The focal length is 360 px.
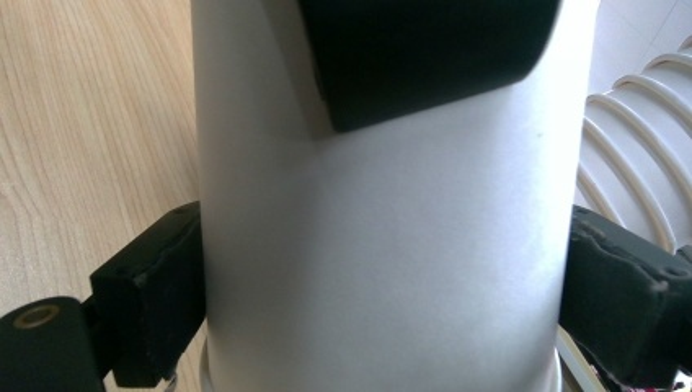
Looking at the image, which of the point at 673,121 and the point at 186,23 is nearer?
the point at 673,121

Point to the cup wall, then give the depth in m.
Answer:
(384, 245), 0.055 m

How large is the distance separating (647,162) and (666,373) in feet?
0.392

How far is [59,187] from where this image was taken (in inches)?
6.02

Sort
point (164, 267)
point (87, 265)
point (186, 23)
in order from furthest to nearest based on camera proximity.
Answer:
point (186, 23) > point (87, 265) > point (164, 267)

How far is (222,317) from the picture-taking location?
0.229ft

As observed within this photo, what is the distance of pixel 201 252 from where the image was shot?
0.077 metres

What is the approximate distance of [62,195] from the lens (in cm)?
15.2

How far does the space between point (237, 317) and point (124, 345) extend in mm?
20

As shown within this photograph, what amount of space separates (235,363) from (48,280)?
4.19 inches

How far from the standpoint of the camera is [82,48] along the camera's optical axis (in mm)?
211

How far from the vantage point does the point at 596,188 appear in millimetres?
152

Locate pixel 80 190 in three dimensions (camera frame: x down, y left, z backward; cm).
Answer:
(-0.3, 12.0, -16.0)

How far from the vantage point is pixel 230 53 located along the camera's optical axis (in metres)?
0.052

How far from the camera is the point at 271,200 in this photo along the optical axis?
0.182 ft

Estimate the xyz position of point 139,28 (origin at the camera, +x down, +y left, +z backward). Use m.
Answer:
(-0.130, 0.159, -0.273)

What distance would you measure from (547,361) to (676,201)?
0.123 meters

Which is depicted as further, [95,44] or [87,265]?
[95,44]
